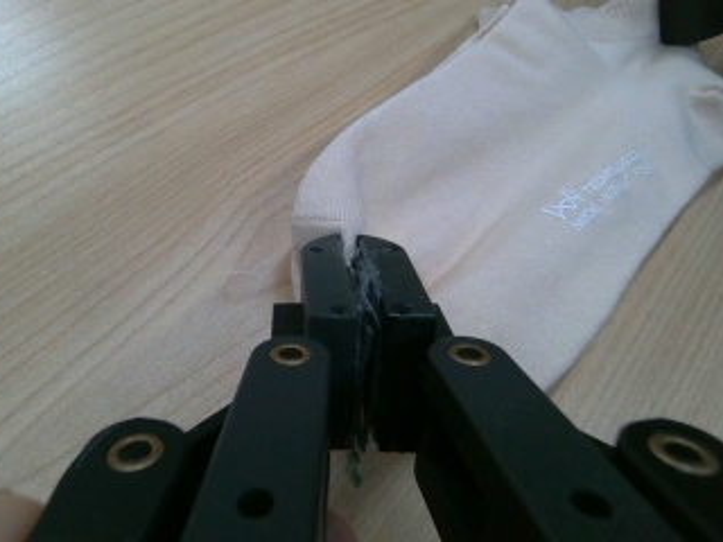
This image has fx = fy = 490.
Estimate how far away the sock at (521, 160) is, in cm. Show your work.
Real size ≈ 7.9 cm
Edges: (421, 81), (643, 256)
Apparent size = sqrt((643 - 421)^2 + (256 - 81)^2) = 283 px
Depth = focal length * real size / apparent size = 490 * 7.9 / 283 = 13.7 cm
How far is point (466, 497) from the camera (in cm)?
6.4
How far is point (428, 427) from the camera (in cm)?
7.4
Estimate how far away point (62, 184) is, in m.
0.123
